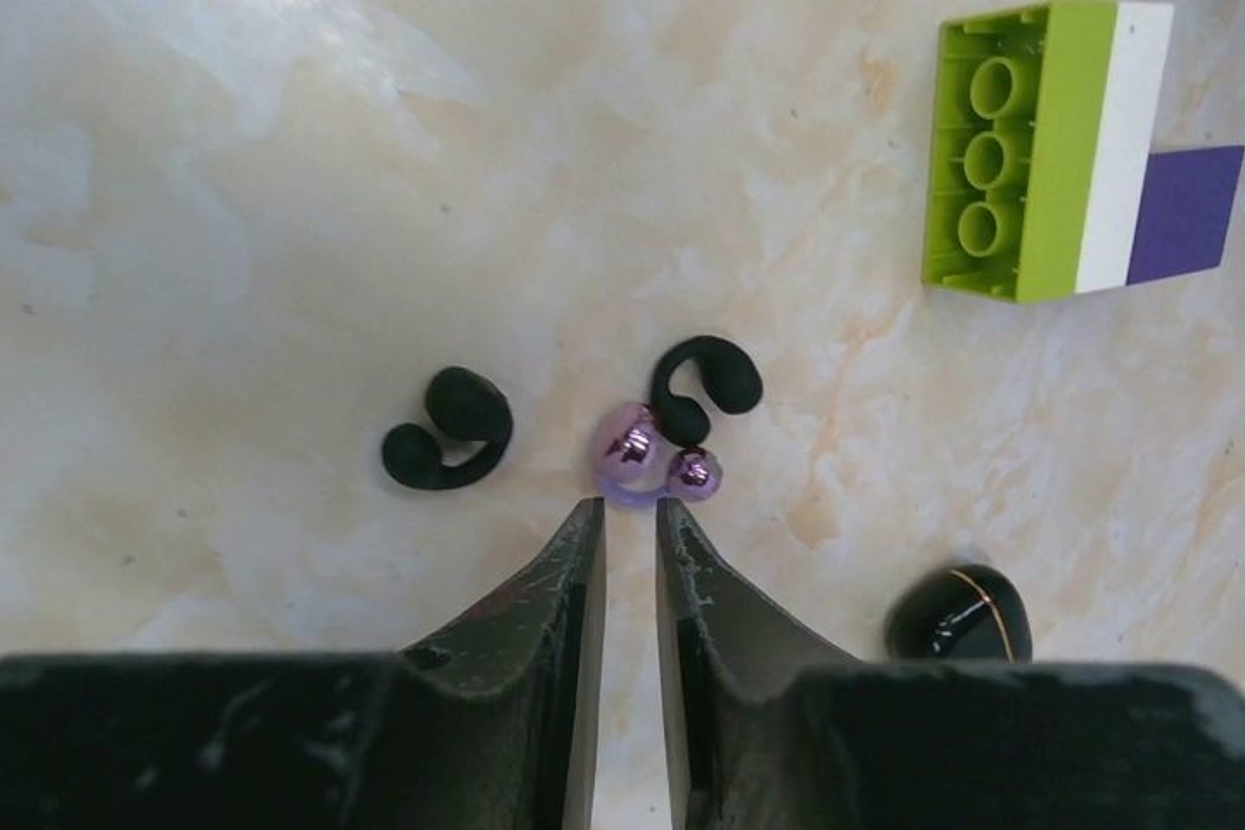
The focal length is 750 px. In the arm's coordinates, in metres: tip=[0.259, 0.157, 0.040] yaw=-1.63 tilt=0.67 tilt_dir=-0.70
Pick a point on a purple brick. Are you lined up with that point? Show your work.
Purple brick: at (1192, 177)
Spot straight below the gripper: (577, 468)
Offset right in the image ≈ 0.153 m
Offset up in the image ≈ 0.066 m
Image right, in the arm's axes = (cos(yaw), sin(yaw)) = (cos(-1.63), sin(-1.63)) = (-0.059, -0.998)
Image up, in the arm's axes = (-sin(yaw), cos(yaw)) = (0.998, -0.059)
Move = offset right × image right + offset up × image up = 0.153 × (-0.059, -0.998) + 0.066 × (0.998, -0.059) = (0.057, -0.157) m
New position = tip + move = (0.259, 0.157) + (0.057, -0.157) = (0.316, 0.000) m
Length of the move = √(0.057² + (-0.157)²) = 0.167 m
Lined up (within 0.02 m)? 0.167 ≥ 0.02, so no
